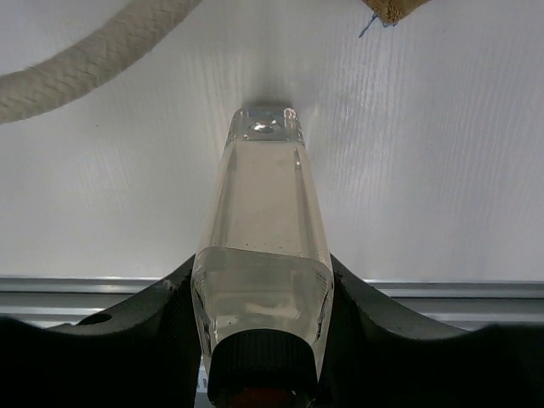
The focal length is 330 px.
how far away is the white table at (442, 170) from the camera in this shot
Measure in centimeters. 25.8 centimeters.
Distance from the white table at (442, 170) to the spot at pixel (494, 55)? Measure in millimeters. 84 millimeters.
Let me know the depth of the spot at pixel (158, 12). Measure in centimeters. 21.5 centimeters.
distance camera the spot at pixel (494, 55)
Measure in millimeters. 219 millimeters.
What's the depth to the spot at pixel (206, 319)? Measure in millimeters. 97 millimeters.
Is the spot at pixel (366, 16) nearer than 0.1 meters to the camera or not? No.
